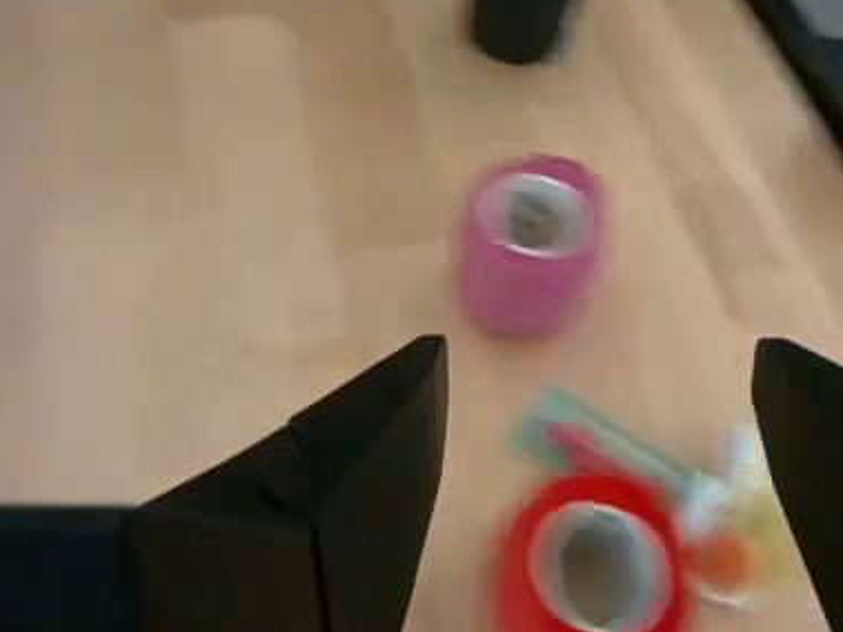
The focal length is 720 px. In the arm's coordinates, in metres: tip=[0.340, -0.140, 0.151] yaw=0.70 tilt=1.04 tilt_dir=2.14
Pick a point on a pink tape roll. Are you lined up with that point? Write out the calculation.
Pink tape roll: pixel (534, 201)
Spot straight below the gripper: (471, 594)
Gap right in the image: about 0.008 m
Gap up in the image: about 0.107 m
Image right, in the arm's axes = (cos(yaw), sin(yaw)) = (cos(0.70), sin(0.70)) = (0.765, 0.644)
Image up, in the arm's axes = (-sin(yaw), cos(yaw)) = (-0.644, 0.765)
Move = gap right * image right + gap up * image up = 0.008 * (0.765, 0.644) + 0.107 * (-0.644, 0.765) = (-0.063, 0.087) m
Target = tip + move = (0.340, -0.140) + (-0.063, 0.087) = (0.277, -0.053) m
Distance to move = sqrt((-0.063)^2 + 0.087^2) = 0.107 m
Lined up (within 0.02 m)? 0.107 >= 0.02, so no
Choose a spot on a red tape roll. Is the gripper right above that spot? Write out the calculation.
Red tape roll: pixel (594, 499)
Spot straight below the gripper: (471, 594)
Gap right in the image: about 0.026 m
Gap up in the image: about 0.014 m
Image right, in the arm's axes = (cos(yaw), sin(yaw)) = (cos(0.70), sin(0.70)) = (0.765, 0.644)
Image up, in the arm's axes = (-sin(yaw), cos(yaw)) = (-0.644, 0.765)
Move = gap right * image right + gap up * image up = 0.026 * (0.765, 0.644) + 0.014 * (-0.644, 0.765) = (0.011, 0.027) m
Target = tip + move = (0.340, -0.140) + (0.011, 0.027) = (0.351, -0.113) m
Distance to move = sqrt(0.011^2 + 0.027^2) = 0.029 m
Lined up (within 0.02 m)? 0.029 >= 0.02, so no
